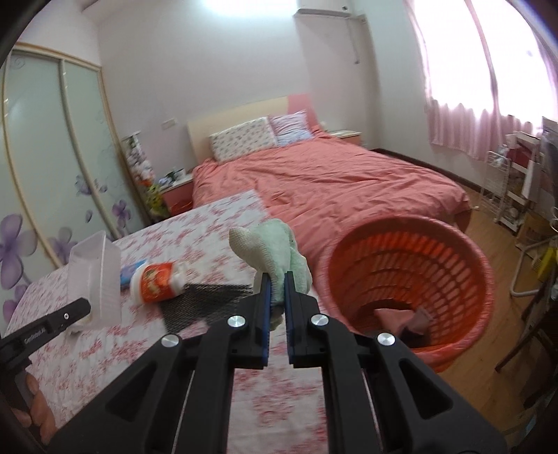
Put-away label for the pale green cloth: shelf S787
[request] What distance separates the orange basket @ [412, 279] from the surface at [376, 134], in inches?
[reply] 123.3
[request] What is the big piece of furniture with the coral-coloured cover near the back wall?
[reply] It is a bed with a coral-coloured bedspread.
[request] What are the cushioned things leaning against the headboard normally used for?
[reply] They are pillows, normally used to support the head while resting or sleeping.
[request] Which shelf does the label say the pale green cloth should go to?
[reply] The label says it should go to shelf S787.
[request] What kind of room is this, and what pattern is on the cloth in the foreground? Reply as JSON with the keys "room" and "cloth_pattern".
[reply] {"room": "bedroom", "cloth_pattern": "floral"}
